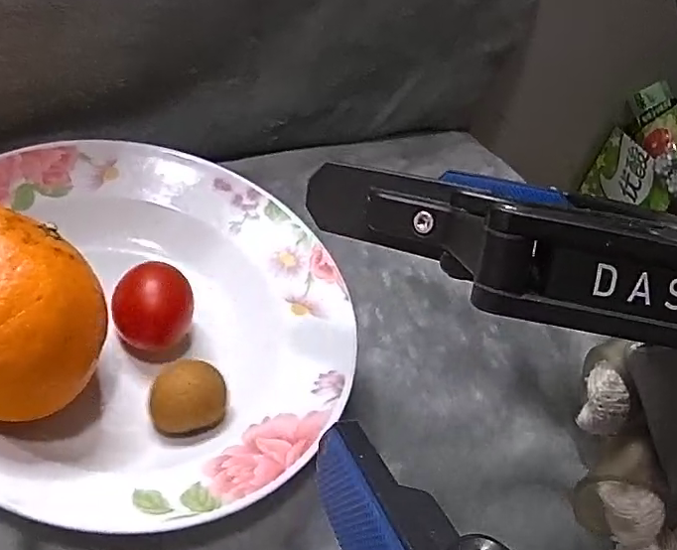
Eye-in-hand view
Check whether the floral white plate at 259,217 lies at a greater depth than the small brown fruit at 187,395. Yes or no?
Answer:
yes
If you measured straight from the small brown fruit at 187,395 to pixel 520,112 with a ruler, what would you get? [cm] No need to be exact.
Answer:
46
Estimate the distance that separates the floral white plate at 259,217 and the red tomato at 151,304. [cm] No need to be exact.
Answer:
7
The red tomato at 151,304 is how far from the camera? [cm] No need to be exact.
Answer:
20
